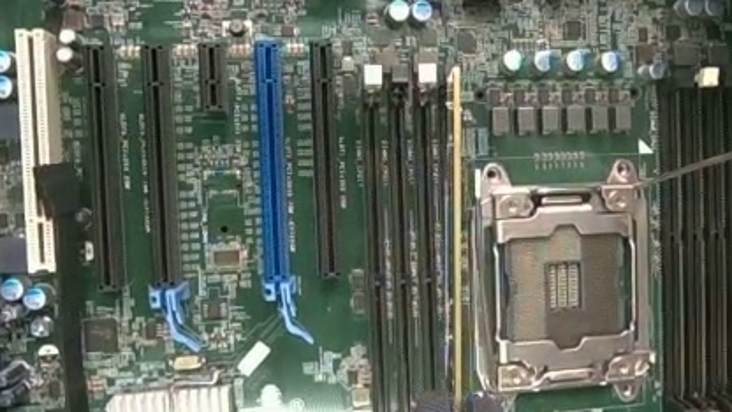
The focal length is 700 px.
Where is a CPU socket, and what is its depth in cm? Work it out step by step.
Position in the image: (558, 252)
Edges: (558, 185), (564, 387)
Span in the image = √((564 − 558)² + (387 − 185)²) = 202 px
True span ≈ 8.3 cm
Depth = focal length × true span / span in the image = 700 × 8.3 / 202 = 28.8 cm
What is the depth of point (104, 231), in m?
0.255
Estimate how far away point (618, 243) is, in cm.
29.0
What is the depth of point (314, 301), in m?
0.272
